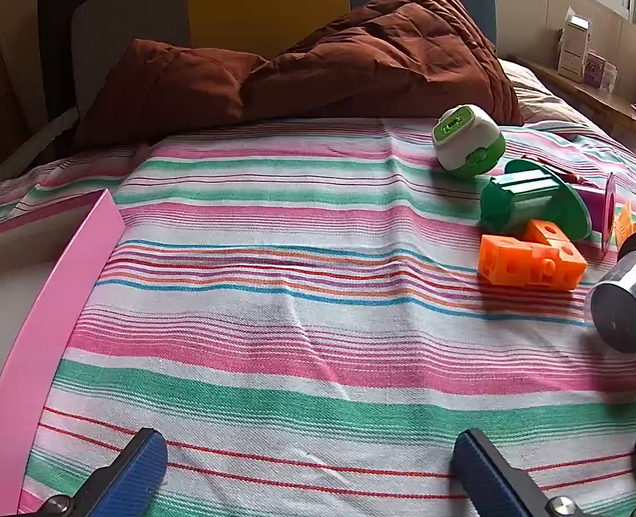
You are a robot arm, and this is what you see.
<question>Give me the direct distance from pixel 177,376 to the brown quilt near 345,59.</question>
<answer>Roughly 302 mm in a straight line.</answer>
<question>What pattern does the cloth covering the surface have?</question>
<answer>It has stripes in pink, green, white, red, blue and other colours.</answer>
<question>Assess if pixel 340,499 is at a larger distance from the camera than the brown quilt near 345,59.</question>
<answer>Nope.</answer>
<question>Please compute the straight-line distance between pixel 264,282 and pixel 403,494.</question>
<answer>It's about 107 mm.</answer>
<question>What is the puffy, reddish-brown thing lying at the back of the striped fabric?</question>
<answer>It looks like a quilted cover or a padded jacket.</answer>
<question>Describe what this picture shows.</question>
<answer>Two gripper fingers reach over a striped cloth with a pink-edged box on the left, small plastic items including green and orange ones on the right, and a bunched-up brown padded fabric at the back.</answer>
<question>How far off is pixel 422,433 from pixel 340,499?</question>
<answer>Estimated: 36 mm.</answer>
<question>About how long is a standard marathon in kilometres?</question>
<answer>About 42 kilometres</answer>
